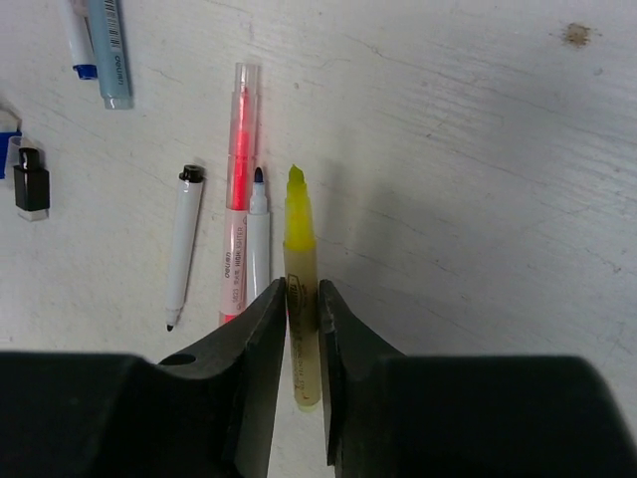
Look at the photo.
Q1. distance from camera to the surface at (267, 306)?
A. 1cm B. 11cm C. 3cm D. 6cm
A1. B. 11cm

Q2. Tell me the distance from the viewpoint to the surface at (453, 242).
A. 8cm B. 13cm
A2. B. 13cm

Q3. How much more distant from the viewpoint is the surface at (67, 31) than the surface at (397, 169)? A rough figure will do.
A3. 4cm

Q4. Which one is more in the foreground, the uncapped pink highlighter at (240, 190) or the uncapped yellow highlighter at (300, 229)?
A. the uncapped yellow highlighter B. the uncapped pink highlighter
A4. A. the uncapped yellow highlighter

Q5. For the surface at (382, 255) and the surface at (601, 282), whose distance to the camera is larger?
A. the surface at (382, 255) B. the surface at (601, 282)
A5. A. the surface at (382, 255)

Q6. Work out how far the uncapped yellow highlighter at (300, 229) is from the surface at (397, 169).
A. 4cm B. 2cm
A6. A. 4cm

